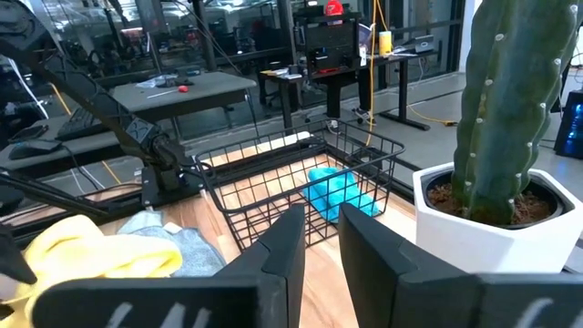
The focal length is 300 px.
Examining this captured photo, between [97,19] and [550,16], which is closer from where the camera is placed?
[550,16]

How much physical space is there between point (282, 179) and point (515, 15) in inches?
19.63

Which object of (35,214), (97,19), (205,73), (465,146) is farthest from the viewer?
(97,19)

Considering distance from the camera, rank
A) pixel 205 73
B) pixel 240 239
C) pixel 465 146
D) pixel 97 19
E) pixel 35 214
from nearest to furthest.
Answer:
1. pixel 465 146
2. pixel 240 239
3. pixel 35 214
4. pixel 205 73
5. pixel 97 19

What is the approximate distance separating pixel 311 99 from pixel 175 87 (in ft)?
8.206

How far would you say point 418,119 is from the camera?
338.9 cm

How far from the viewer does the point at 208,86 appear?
3.755 ft

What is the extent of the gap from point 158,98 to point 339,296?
2.995 feet

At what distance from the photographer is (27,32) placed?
0.376m

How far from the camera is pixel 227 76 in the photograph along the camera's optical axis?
50.61 inches

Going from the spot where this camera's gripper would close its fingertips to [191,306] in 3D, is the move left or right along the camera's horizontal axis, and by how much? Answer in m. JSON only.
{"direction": "left", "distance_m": 0.023}

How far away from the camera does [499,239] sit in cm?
23.0

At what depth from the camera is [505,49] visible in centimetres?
21.6

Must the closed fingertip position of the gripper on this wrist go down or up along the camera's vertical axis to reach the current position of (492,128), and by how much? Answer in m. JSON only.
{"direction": "up", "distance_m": 0.048}

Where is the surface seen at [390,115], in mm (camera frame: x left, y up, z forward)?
(-1119, 591, 3512)

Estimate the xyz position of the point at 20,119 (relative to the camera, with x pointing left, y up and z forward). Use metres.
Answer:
(2.577, 0.420, 2.721)

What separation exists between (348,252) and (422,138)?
3080 mm

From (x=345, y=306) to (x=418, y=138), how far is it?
2871 millimetres

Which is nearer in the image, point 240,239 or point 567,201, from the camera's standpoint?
point 567,201

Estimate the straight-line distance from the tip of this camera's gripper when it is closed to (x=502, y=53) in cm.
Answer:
20.6

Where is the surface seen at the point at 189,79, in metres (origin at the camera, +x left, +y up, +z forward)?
(0.469, 0.375, 1.293)

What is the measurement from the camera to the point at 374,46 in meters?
2.819

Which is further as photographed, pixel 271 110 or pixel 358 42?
pixel 271 110

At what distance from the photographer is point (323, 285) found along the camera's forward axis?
37.7cm

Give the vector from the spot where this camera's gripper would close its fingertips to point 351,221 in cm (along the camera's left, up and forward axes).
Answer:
(-0.6, 0.2, -2.2)

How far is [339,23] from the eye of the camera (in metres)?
2.290

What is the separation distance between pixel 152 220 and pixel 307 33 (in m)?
2.075
